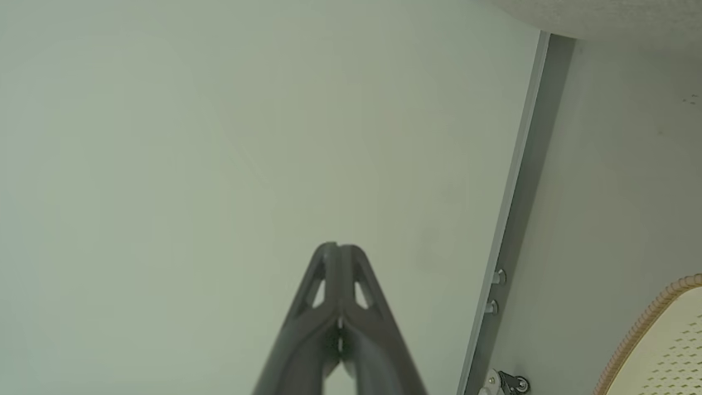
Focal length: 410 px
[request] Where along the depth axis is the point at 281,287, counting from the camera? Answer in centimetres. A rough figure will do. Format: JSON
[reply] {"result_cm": 84}
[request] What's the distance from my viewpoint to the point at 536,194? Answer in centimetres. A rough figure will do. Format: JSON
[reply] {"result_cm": 84}
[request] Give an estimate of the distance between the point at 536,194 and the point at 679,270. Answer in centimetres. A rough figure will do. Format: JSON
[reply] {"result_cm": 33}
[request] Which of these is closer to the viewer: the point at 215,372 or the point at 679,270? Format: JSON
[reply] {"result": "point at 679,270"}
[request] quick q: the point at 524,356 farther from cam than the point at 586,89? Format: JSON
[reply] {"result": true}
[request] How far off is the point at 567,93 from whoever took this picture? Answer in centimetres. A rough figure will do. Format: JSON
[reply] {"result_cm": 76}
